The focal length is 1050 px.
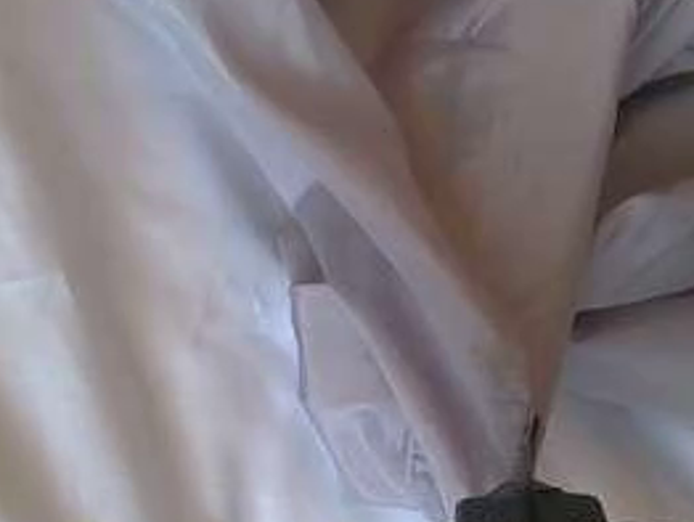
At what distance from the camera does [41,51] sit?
277 mm

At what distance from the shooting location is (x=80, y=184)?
265mm

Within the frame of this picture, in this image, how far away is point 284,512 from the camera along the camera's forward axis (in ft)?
0.825

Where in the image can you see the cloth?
(674, 155)

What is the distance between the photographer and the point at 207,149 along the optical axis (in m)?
0.297

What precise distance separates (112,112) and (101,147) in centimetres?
1.2

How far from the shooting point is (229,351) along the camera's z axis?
0.266m

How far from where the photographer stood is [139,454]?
0.239m

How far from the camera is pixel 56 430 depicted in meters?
0.231

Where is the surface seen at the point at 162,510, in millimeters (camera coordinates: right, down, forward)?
(-40, 55, 236)

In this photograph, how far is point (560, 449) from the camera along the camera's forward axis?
32.0 cm

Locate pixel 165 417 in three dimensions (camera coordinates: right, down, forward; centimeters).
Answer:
(-4.1, 3.6, 24.7)
